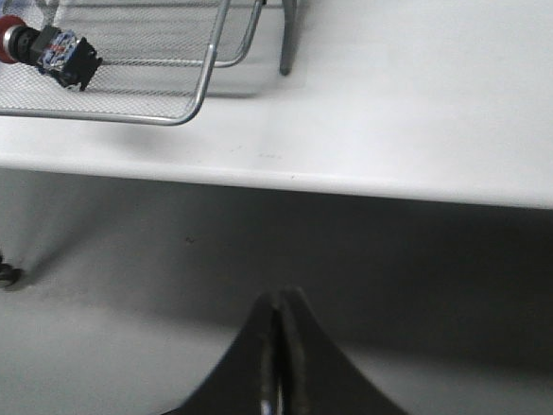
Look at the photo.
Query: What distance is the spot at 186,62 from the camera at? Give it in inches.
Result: 16.9 in or so.
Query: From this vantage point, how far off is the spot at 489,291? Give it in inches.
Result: Its depth is about 40.9 in.
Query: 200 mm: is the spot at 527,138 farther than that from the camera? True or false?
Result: true
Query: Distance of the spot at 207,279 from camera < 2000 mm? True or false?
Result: true
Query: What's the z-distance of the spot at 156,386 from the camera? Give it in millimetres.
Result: Estimated at 1124 mm.
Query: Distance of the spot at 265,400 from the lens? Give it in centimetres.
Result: About 6.9 cm from the camera.
